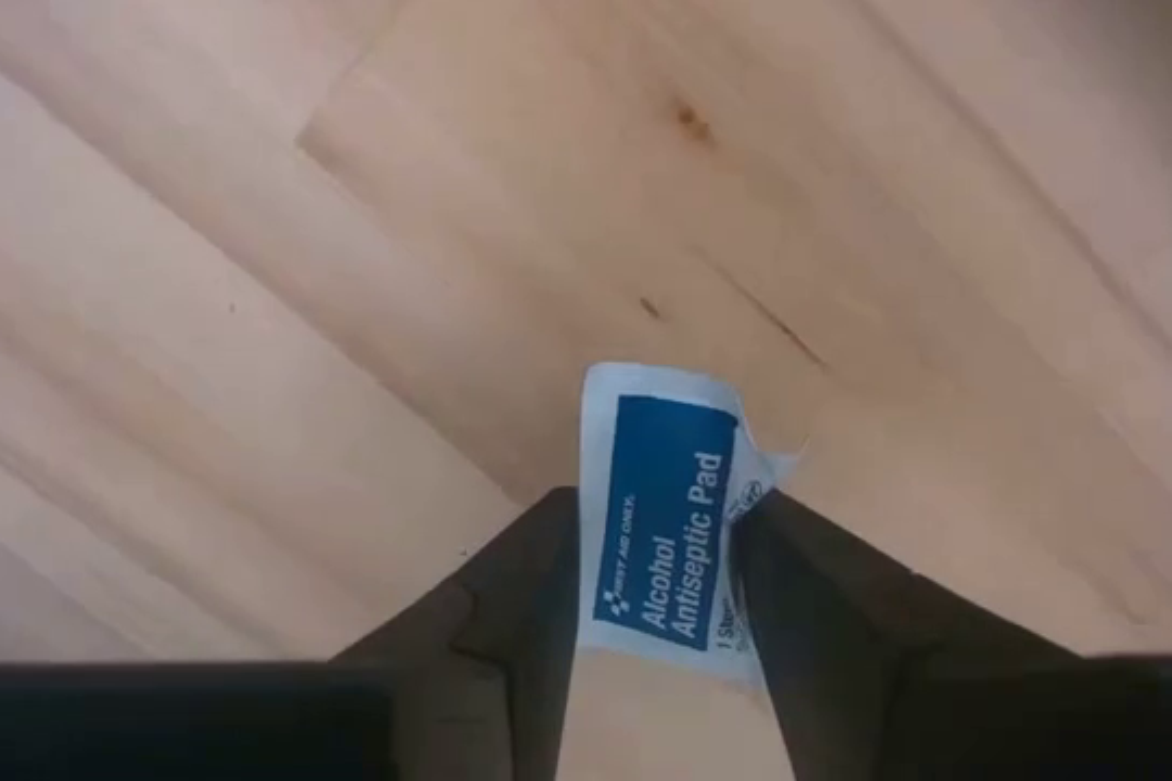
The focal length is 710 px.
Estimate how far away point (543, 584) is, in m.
0.07
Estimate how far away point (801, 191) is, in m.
0.12
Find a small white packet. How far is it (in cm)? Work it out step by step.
Pixel: (676, 467)
Edge pixels: (656, 657), (695, 374)
Span in pixels = sqrt((695 - 656)^2 + (657 - 374)^2) = 286 px
Actual span: about 4.3 cm
Distance from the camera = focal length * actual span / span in pixels = 710 * 4.3 / 286 = 10.7 cm
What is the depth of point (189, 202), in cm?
11.2
